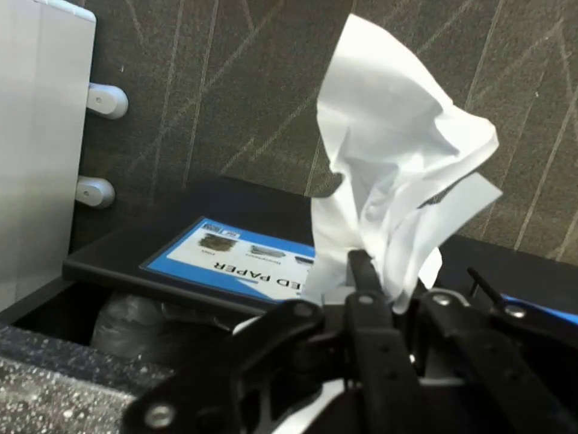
Q1. camera to the held tissue at x=386, y=121 distance pls
A1. Roughly 0.150 metres

Q2. camera to the spot at x=164, y=62 distance pls
A2. Roughly 1.051 metres

Q3. camera to the spot at x=284, y=78 distance pls
A3. Roughly 1.032 metres

Q4. camera to the spot at x=323, y=154 distance pls
A4. Roughly 1.065 metres

Q5. camera to the spot at x=209, y=361 distance pls
A5. Roughly 0.099 metres

Q6. camera to the spot at x=140, y=127 distance pls
A6. Roughly 1.097 metres

Q7. How far from the camera would you say the spot at x=368, y=357 is?
A7. Roughly 0.093 metres

